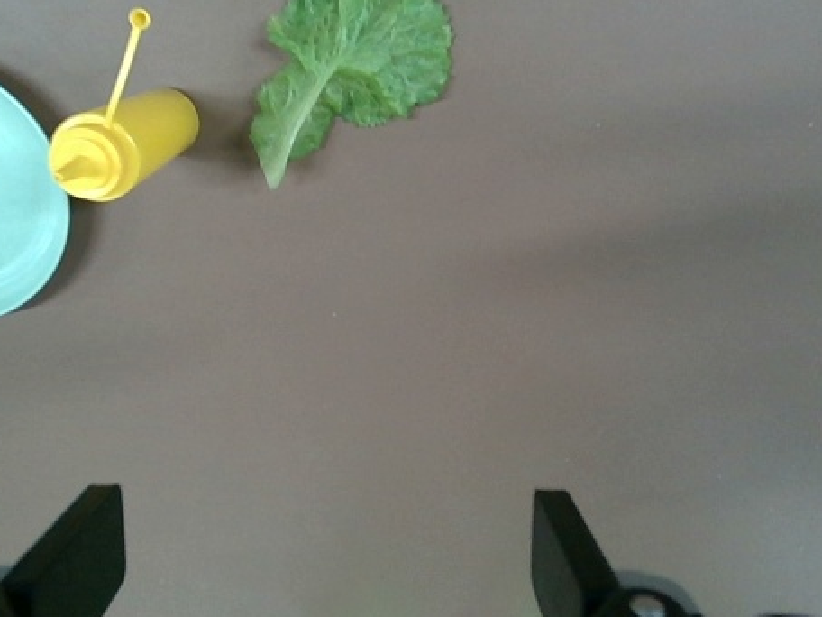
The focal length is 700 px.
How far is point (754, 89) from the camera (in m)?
0.495
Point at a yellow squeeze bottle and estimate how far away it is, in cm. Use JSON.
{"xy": [107, 148], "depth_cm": 35.7}
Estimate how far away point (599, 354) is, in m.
0.562
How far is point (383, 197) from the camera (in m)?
0.519
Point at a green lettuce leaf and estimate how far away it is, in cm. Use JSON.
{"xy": [366, 33], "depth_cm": 46.5}
